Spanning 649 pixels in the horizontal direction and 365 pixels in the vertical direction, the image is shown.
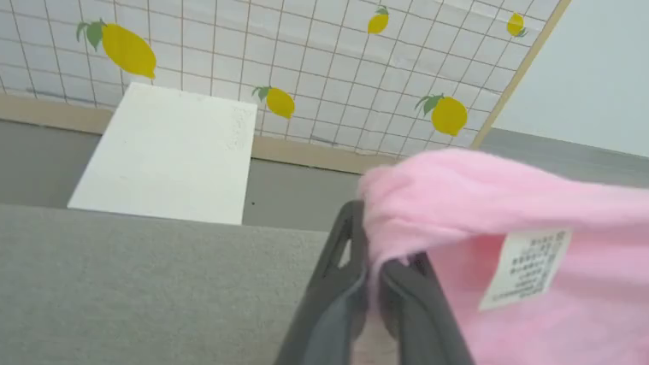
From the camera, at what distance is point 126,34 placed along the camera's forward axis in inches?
27.13

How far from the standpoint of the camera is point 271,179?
88.0 centimetres

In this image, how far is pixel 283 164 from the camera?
0.915m

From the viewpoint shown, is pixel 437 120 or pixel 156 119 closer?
pixel 156 119

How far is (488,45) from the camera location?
2.347 feet

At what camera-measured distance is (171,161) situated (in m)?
0.661

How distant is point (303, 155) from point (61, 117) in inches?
17.89

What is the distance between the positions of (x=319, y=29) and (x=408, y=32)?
0.150 metres

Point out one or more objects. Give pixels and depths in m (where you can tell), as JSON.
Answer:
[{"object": "small white label", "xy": [526, 266]}, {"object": "white box", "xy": [168, 155], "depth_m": 0.669}]

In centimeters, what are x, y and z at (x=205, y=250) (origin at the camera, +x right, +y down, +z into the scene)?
(-8.9, 5.0, 32.0)

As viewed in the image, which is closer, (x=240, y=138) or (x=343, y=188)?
(x=240, y=138)

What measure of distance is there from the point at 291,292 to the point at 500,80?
64.4cm

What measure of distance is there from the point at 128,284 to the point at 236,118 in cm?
50.9

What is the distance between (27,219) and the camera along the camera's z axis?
309 mm

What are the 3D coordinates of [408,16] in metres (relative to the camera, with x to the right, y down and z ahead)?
(0.136, -0.274, 0.677)

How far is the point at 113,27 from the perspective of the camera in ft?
2.232

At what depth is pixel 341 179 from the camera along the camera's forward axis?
0.921 metres

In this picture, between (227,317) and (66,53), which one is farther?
(66,53)
